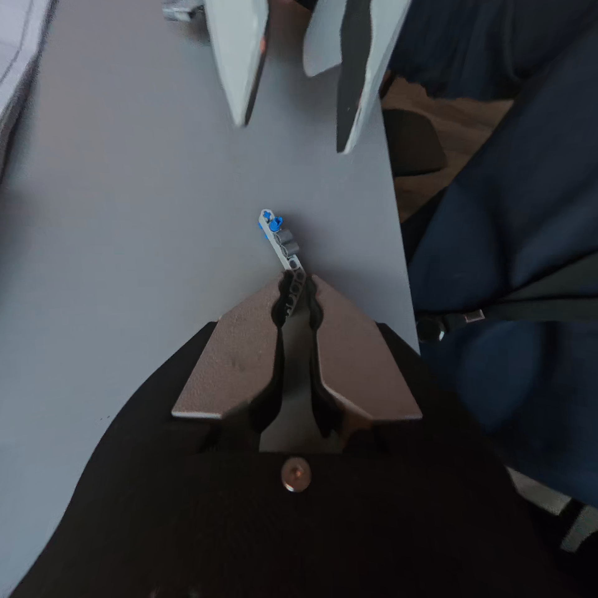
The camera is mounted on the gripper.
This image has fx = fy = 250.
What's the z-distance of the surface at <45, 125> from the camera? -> The distance between the lens and the surface at <45, 125> is 13.5 centimetres.
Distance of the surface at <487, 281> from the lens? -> Relative to the camera, the surface at <487, 281> sits at a depth of 21.7 centimetres.
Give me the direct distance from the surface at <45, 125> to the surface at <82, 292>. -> The actual distance between the surface at <45, 125> and the surface at <82, 292> is close to 9.6 centimetres.
